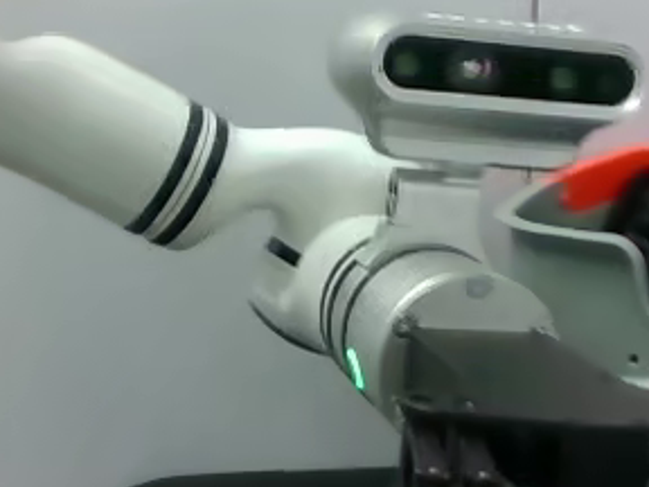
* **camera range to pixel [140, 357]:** 82.7 cm
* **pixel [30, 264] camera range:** 81.1 cm
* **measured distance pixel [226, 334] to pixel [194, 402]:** 4.7 cm
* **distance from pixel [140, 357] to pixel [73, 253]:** 7.6 cm
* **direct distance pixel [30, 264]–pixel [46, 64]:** 34.0 cm
